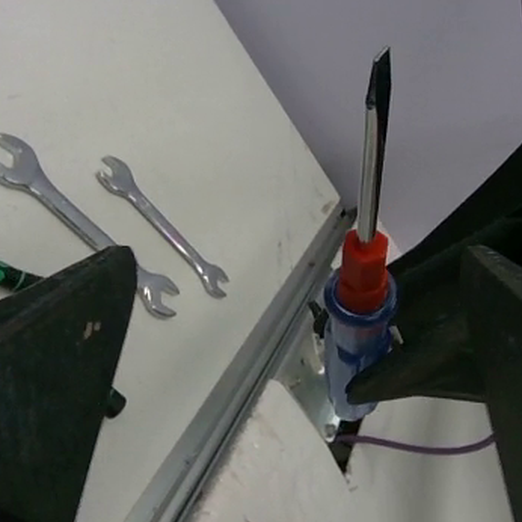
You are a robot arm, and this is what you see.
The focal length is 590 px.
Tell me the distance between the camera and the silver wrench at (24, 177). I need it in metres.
0.409 m

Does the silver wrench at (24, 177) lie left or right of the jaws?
left

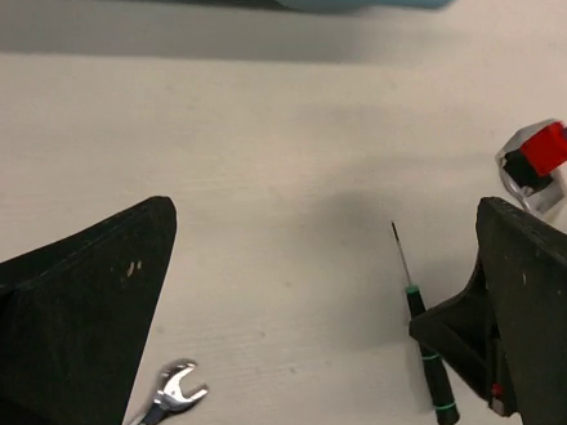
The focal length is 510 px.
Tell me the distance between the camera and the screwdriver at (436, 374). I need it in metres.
0.361 m

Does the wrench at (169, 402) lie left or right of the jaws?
left

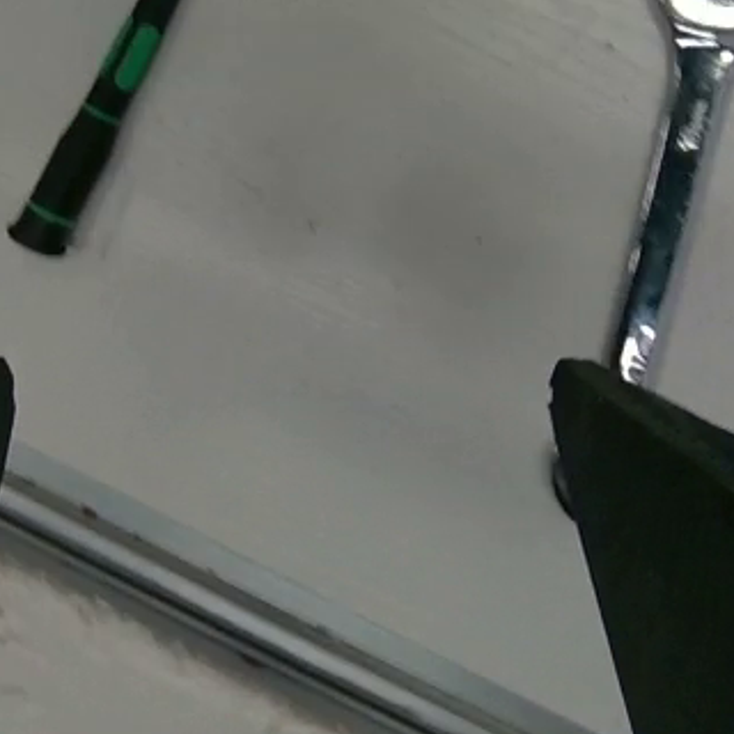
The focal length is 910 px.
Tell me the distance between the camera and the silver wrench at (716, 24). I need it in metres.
0.247 m

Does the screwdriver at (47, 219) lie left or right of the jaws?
left

